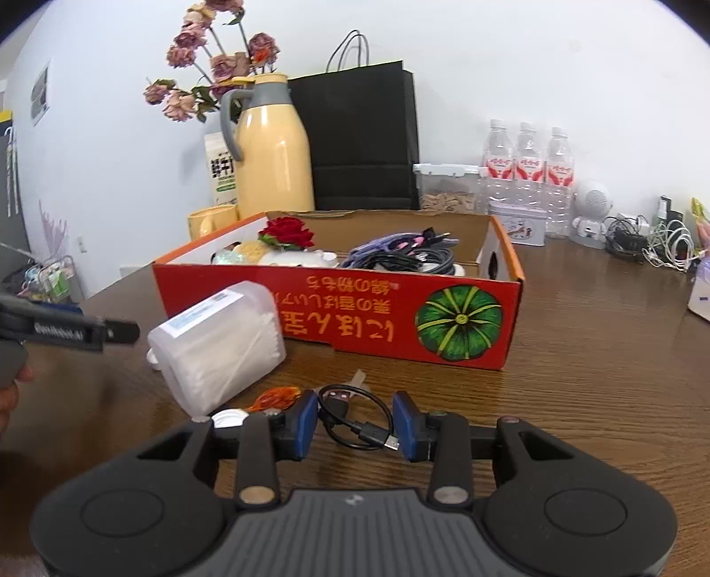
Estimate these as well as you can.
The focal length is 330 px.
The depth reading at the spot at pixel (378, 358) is 25.2 centimeters.
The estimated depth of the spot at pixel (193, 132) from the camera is 77.5 centimeters.
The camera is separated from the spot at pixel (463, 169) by 48.5 centimeters.
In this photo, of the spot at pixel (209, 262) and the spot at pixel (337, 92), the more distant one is the spot at pixel (337, 92).
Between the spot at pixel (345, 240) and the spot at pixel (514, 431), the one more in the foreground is the spot at pixel (514, 431).
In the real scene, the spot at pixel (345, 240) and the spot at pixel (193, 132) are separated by 71.4 centimeters, point to point.
